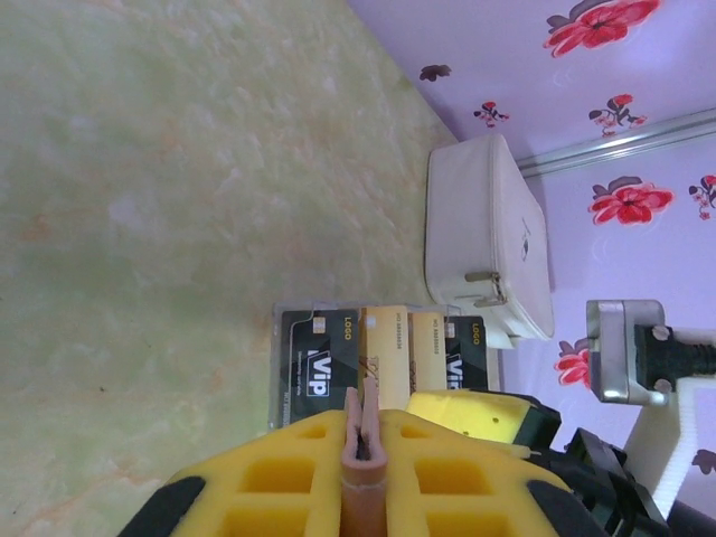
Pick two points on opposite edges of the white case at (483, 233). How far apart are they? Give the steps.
Actual size ≈ 27.4 cm
Endpoints: (476, 139), (493, 346)
Size in the image = √((493 - 476)² + (346 - 139)²) = 208 px
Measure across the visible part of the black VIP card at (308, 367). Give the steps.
Actual size ≈ 5.3 cm
Endpoints: (281, 367), (358, 367)
Size in the image = 358 - 281 = 77 px
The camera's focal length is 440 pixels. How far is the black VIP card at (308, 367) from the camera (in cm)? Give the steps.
Distance = focal length × actual size / size in the image = 440 × 5.3 / 77 = 30.3 cm
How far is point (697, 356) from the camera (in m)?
0.156
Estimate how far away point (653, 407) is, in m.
0.174
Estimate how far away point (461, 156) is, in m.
0.556
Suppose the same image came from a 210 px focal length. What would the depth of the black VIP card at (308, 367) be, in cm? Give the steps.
Distance = focal length × actual size / size in the image = 210 × 5.3 / 77 = 14.5 cm
